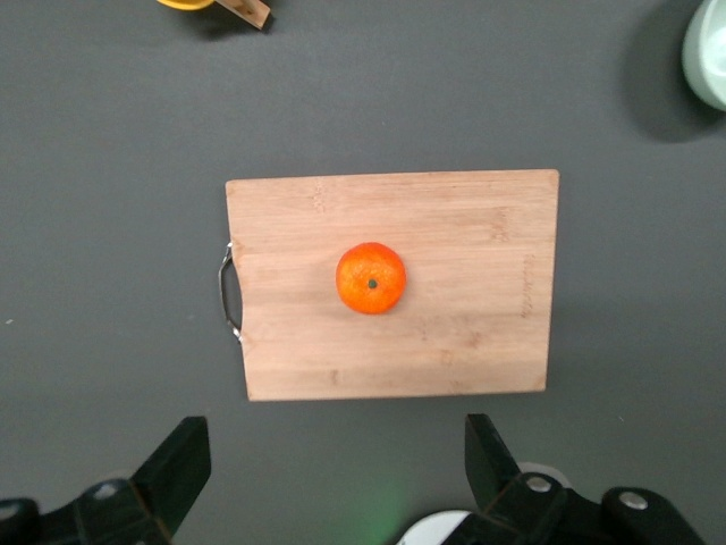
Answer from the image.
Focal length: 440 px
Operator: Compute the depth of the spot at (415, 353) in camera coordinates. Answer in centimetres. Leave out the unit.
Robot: 47.4
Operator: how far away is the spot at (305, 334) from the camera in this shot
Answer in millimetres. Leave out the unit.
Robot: 468
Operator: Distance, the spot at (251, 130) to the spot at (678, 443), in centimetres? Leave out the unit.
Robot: 59.9
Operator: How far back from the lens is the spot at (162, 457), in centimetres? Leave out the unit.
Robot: 12.1
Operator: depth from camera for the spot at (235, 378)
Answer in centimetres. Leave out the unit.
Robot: 49.1
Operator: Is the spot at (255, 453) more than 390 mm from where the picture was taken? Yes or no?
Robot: yes
